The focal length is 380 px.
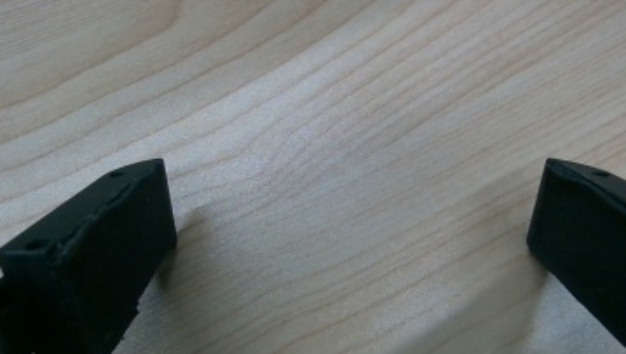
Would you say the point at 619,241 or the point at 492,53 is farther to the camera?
the point at 492,53

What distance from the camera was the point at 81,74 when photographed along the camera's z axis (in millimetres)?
121

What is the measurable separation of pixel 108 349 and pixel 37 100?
0.088 metres

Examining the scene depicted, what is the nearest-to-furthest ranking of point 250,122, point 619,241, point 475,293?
point 619,241 < point 475,293 < point 250,122

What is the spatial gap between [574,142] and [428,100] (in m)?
0.044

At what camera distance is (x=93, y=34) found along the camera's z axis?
127mm

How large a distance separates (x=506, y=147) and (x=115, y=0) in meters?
0.136

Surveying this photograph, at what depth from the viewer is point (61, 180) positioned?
0.107m

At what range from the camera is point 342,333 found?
8.9cm

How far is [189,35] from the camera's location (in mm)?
126

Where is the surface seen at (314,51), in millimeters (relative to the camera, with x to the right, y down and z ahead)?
(1, -40, 123)

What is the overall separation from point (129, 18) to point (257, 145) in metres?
0.066

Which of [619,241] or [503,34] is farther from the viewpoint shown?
[503,34]

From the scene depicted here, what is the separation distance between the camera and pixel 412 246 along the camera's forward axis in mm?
97

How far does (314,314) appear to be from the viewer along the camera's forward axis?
9.1 centimetres

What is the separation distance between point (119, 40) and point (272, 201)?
7.6 cm

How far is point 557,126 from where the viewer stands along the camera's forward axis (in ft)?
0.362

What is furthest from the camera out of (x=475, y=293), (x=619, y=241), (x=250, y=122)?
(x=250, y=122)

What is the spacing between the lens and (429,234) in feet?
0.321

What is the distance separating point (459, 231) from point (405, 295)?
23 mm

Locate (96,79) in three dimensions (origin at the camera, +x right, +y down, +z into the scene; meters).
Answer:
(-0.067, -0.030, 0.120)

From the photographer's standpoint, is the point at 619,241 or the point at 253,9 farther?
the point at 253,9

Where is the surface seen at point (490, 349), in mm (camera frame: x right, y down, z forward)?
(42, 41, 86)
